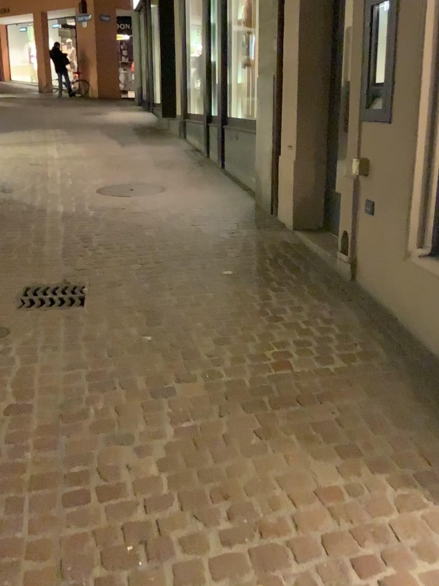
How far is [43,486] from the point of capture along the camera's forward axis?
7.16 ft

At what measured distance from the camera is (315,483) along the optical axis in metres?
2.16

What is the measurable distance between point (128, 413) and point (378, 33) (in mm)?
2402

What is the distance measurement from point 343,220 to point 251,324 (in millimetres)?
1099

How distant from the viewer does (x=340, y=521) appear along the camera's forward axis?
77.6 inches

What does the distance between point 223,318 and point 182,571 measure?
1861 millimetres

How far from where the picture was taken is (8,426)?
253cm

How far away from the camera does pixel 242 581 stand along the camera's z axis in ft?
5.76

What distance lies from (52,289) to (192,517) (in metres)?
2.31

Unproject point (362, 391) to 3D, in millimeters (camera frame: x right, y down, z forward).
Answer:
(595, 408, 2746)

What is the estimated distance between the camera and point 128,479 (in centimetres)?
222

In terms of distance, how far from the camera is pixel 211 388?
2.82 meters

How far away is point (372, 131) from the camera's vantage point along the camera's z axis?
3.72 metres

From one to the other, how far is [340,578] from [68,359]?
1.75 m

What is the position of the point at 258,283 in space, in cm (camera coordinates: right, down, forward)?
(24, -6, 405)

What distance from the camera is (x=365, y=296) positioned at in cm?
381

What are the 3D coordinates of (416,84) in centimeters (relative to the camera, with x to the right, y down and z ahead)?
(93, -98, 318)
